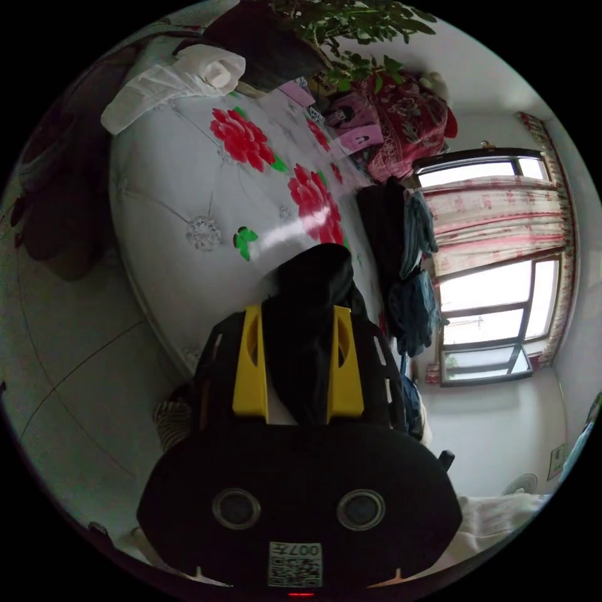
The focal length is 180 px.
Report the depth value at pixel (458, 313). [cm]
Maybe 202 centimeters.
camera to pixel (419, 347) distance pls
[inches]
About 29 inches from the camera.
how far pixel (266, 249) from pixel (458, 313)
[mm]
About 2979 millimeters apart.
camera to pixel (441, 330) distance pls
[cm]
223 centimeters.
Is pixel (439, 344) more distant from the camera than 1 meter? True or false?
true
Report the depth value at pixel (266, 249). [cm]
Pixel (266, 249) sits about 22 centimeters away.
